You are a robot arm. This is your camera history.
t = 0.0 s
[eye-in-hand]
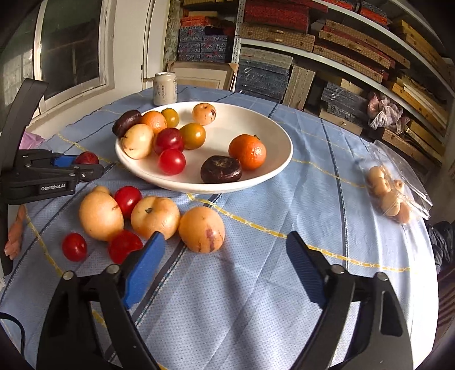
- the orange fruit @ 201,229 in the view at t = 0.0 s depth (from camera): 5 in
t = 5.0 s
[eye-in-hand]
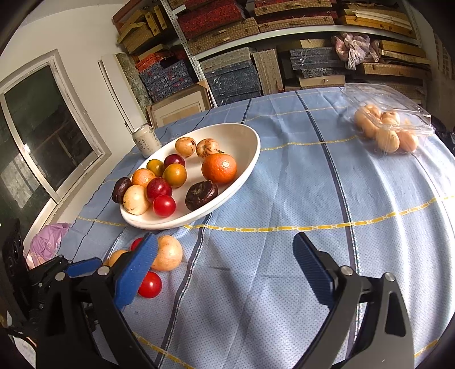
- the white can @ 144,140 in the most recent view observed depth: 17 in
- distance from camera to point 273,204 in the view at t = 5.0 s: 8 in
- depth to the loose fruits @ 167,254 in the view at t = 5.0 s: 6 in
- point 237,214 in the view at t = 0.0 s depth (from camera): 7 in
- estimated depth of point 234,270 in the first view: 5 in
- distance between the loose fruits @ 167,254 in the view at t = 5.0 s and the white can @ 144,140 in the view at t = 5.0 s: 15 in
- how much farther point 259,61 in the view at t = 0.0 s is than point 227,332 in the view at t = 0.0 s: 37 in
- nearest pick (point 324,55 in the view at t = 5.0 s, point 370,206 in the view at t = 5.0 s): point 370,206 in the view at t = 5.0 s
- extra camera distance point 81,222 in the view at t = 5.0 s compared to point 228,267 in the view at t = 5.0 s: 8 in
